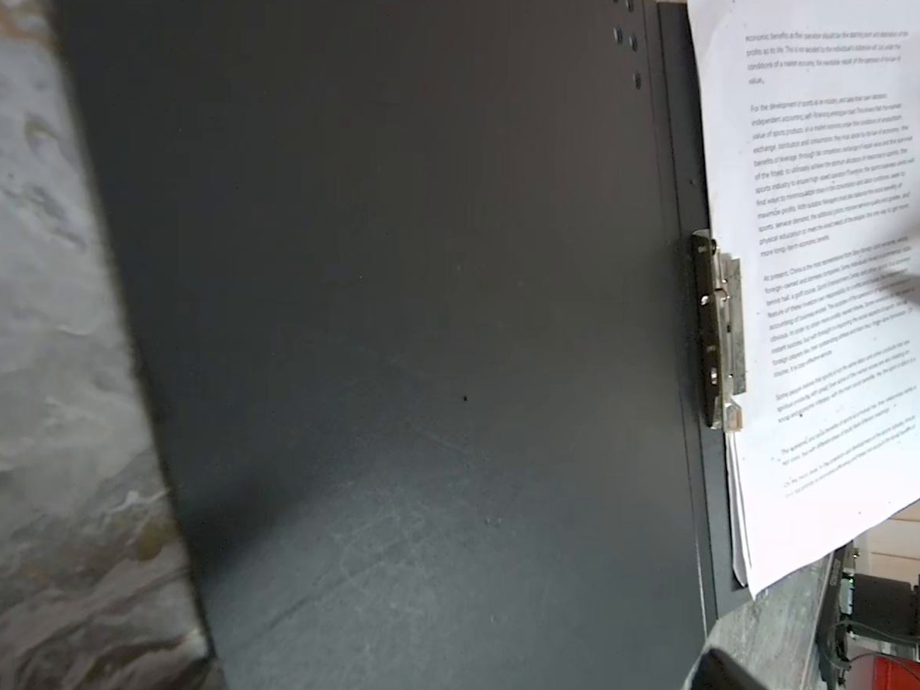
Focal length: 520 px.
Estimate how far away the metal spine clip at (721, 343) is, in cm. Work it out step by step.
Actual size: about 9.3 cm
Edges: (715, 242), (728, 431)
Size in pixels = sqrt((728 - 715)^2 + (431 - 242)^2) = 189 px
Distance = focal length * actual size / size in pixels = 520 * 9.3 / 189 = 25.6 cm
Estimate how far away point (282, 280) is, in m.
0.107
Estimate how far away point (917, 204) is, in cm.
33.5
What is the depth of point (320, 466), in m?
0.113
